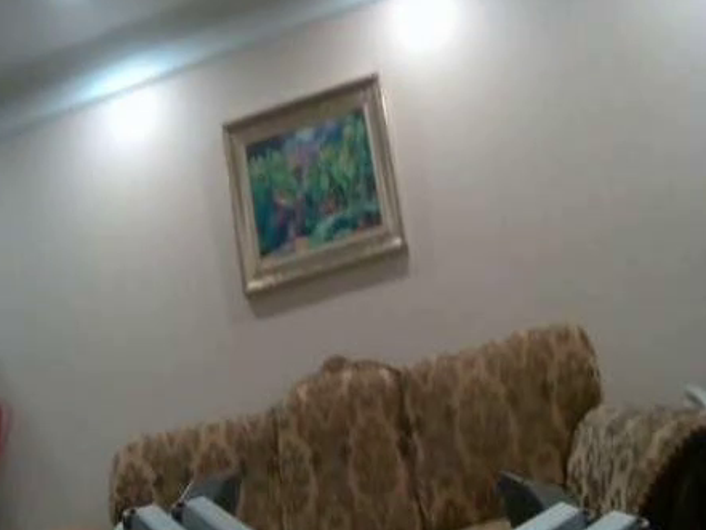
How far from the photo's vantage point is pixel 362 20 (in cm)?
262.9

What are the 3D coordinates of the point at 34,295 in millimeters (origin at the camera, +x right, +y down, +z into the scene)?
(-1644, 117, 2609)

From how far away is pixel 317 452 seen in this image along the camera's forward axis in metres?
2.047

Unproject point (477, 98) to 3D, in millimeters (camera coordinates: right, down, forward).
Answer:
(579, -581, 2512)

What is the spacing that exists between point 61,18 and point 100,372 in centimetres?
137.9

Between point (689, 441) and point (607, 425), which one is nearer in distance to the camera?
point (689, 441)

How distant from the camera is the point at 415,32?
101.96 inches

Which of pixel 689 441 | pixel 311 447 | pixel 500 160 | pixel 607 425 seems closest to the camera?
pixel 689 441

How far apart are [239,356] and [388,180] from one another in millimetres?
941

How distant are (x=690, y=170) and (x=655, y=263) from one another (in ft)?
1.152

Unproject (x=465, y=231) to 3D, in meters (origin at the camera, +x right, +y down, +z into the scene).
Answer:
(0.510, -0.112, 2.438)

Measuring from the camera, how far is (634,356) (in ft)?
7.496

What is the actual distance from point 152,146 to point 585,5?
84.67 inches

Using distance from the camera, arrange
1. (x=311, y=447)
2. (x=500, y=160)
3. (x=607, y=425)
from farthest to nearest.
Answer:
(x=500, y=160) → (x=311, y=447) → (x=607, y=425)

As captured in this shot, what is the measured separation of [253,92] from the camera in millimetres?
2637

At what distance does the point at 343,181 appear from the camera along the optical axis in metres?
2.506

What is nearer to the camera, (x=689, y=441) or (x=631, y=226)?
(x=689, y=441)

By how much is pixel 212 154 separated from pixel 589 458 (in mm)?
1955

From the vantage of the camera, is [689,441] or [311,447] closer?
[689,441]

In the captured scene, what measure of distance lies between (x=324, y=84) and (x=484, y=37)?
778 millimetres

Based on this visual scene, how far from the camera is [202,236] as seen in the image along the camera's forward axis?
256.0cm

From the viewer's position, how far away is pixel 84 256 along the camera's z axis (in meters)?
2.610

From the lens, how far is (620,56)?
2.468 m
